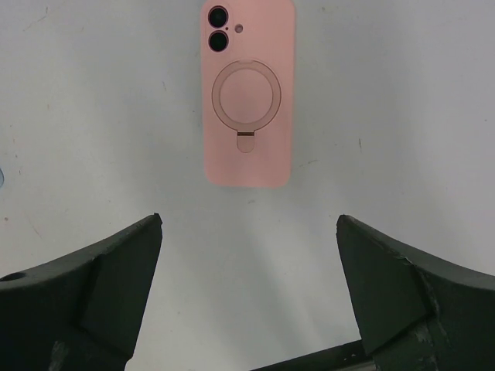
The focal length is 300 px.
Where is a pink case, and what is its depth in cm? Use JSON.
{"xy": [248, 77], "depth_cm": 25.2}
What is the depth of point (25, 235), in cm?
32.2
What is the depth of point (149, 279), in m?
0.133
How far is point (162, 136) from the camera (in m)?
0.275
